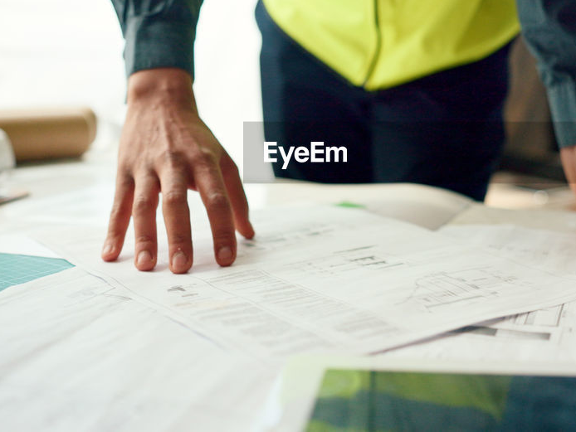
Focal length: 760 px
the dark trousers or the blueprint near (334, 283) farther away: dark trousers
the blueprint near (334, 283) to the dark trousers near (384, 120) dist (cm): 58.4
